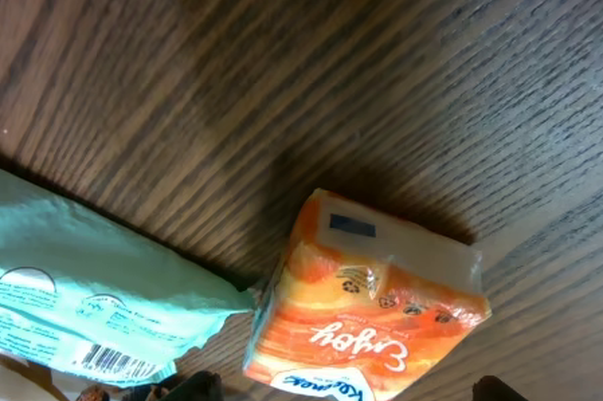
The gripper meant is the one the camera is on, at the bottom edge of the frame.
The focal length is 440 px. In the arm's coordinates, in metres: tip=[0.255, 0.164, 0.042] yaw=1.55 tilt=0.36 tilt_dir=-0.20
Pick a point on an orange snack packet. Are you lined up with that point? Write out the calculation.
Orange snack packet: pixel (374, 301)
Going straight down, the gripper lands at: (357, 303)
Offset right in the image: about 0.004 m
Offset up in the image: about 0.001 m
Image right, in the arm's axes = (cos(yaw), sin(yaw)) = (cos(1.55), sin(1.55)) = (0.021, 1.000)
Image up, in the arm's axes = (-sin(yaw), cos(yaw)) = (-1.000, 0.021)
Move = offset right * image right + offset up * image up = 0.004 * (0.021, 1.000) + 0.001 * (-1.000, 0.021) = (-0.001, 0.004) m
New position = tip + move = (0.255, 0.164) + (-0.001, 0.004) = (0.254, 0.168) m
Distance to move = sqrt((-0.001)^2 + 0.004^2) = 0.004 m
Lined up (within 0.02 m)? 0.004 < 0.02, so yes
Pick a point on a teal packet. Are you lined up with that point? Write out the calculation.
Teal packet: pixel (51, 284)
Going straight down, the gripper lands at: (357, 303)
Offset right in the image: about -0.083 m
Offset up in the image: about 0.000 m
Image right, in the arm's axes = (cos(yaw), sin(yaw)) = (cos(1.55), sin(1.55)) = (0.021, 1.000)
Image up, in the arm's axes = (-sin(yaw), cos(yaw)) = (-1.000, 0.021)
Move = offset right * image right + offset up * image up = -0.083 * (0.021, 1.000) + 0.000 * (-1.000, 0.021) = (-0.002, -0.083) m
New position = tip + move = (0.255, 0.164) + (-0.002, -0.083) = (0.253, 0.081) m
Distance to move = sqrt((-0.002)^2 + (-0.083)^2) = 0.083 m
Lined up (within 0.02 m)? 0.083 >= 0.02, so no
